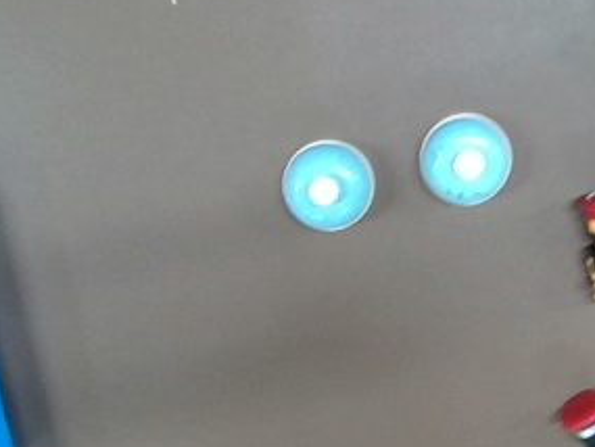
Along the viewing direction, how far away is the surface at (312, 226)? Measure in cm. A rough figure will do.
Somewhere near 56 cm.
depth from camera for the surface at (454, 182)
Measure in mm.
I'd say 536 mm.
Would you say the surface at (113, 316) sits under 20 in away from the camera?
no
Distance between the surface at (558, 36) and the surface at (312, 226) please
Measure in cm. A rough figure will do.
22 cm or so.
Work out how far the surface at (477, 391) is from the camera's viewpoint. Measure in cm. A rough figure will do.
Approximately 59 cm.
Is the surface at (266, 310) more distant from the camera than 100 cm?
no
